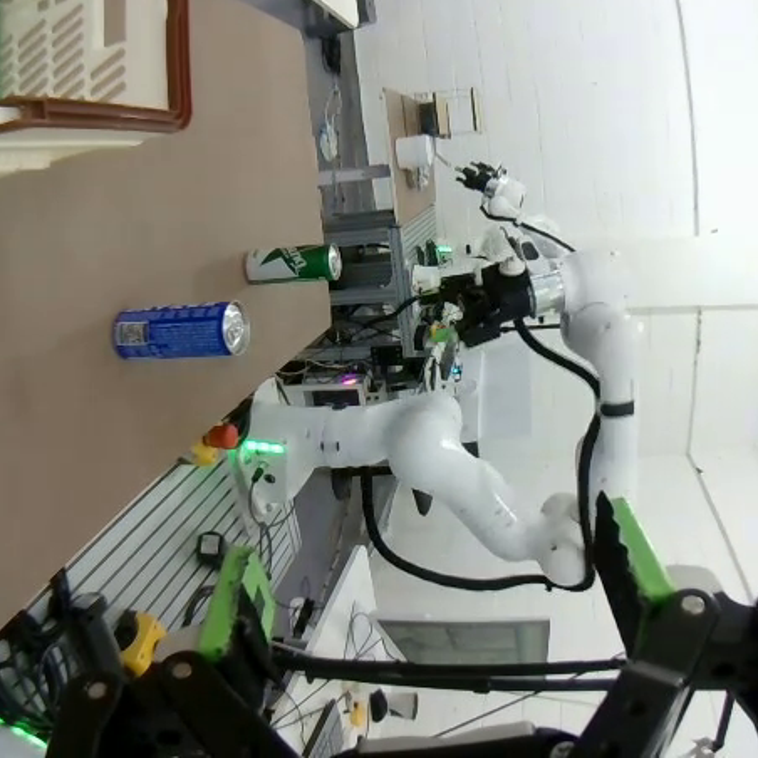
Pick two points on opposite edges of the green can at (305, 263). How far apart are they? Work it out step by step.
Real span ≈ 13.9 cm
Endpoints: (245, 265), (341, 262)
Apparent span = √((341 - 245)² + (265 - 262)²) = 96 px
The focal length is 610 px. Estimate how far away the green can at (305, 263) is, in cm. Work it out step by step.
Depth = focal length × real span / apparent span = 610 × 13.9 / 96 = 88.3 cm
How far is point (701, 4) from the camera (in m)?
3.298
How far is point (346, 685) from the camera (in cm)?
128.9
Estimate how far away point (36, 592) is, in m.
0.432
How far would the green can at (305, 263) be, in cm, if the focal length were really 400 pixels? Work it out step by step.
Depth = focal length × real span / apparent span = 400 × 13.9 / 96 = 57.9 cm
